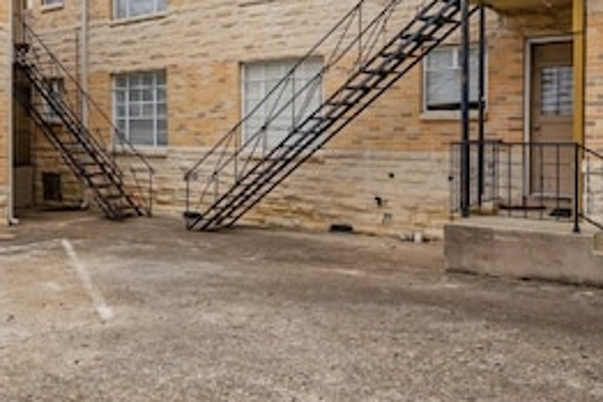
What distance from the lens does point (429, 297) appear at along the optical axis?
27.3ft

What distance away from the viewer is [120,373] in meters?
5.39

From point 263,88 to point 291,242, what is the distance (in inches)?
148

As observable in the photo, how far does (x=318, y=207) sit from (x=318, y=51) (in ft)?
10.4

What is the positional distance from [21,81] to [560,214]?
1408 cm

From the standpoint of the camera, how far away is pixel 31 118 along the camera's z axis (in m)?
18.1

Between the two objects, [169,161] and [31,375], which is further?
[169,161]

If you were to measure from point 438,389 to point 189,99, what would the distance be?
11.2 m

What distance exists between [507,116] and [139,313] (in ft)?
24.0

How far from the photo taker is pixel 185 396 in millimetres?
4968

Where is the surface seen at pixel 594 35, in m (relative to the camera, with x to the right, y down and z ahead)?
(4.04, -2.34, 9.70)

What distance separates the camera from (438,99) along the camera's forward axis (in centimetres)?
1242

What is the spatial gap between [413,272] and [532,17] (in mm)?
4735

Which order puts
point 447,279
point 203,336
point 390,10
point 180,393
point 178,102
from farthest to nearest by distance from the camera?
point 178,102 > point 390,10 > point 447,279 > point 203,336 > point 180,393

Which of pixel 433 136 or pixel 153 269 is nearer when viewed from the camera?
pixel 153 269

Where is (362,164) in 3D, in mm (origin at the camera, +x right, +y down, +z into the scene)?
(1131, -751, 13225)

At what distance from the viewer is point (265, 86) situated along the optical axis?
14341mm

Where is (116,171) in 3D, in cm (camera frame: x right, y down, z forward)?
(-458, -75, 1604)

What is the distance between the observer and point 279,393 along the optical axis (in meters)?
5.11

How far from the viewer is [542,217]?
10528 millimetres

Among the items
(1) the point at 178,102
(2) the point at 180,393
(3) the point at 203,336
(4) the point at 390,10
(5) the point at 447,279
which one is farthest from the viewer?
(1) the point at 178,102

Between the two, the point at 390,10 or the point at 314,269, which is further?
the point at 390,10

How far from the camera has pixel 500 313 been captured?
761 cm
